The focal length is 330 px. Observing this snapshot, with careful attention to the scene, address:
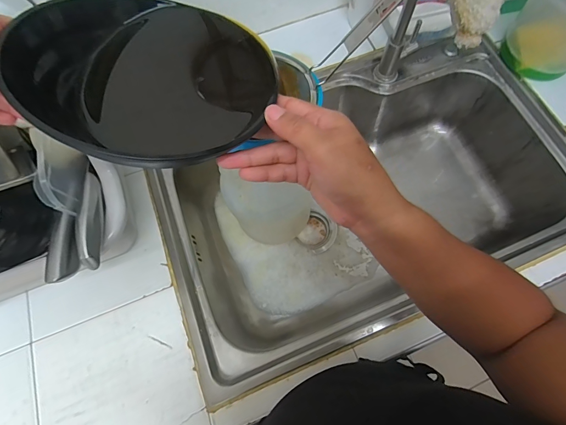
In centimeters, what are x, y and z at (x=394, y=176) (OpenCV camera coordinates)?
(26.0, -8.5, 75.0)

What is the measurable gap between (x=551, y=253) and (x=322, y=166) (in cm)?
44.9

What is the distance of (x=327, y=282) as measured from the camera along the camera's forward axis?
67.7 centimetres

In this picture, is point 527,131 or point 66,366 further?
point 527,131

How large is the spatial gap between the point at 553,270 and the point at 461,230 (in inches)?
9.26

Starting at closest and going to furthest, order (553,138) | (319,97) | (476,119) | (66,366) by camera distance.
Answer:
(319,97)
(66,366)
(553,138)
(476,119)

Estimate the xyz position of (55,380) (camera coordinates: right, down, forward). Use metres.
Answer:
(-0.297, 0.219, 0.467)

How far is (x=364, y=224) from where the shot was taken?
0.236m

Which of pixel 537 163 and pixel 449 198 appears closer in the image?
pixel 537 163

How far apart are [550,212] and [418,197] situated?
0.240m

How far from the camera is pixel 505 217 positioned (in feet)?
2.154

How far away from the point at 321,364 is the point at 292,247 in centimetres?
27.5

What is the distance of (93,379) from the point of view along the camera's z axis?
456 mm

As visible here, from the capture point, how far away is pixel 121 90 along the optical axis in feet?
1.868

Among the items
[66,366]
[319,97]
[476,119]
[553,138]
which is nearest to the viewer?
[319,97]

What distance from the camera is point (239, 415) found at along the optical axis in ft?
1.417

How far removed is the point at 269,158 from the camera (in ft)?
0.840

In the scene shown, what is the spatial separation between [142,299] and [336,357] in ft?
0.917

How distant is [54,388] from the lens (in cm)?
46.4

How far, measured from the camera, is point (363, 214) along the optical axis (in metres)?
0.227

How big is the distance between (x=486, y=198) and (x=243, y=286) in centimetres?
53.9

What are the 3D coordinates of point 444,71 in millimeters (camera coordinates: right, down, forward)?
(312, -271, 602)

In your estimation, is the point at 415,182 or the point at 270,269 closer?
the point at 270,269
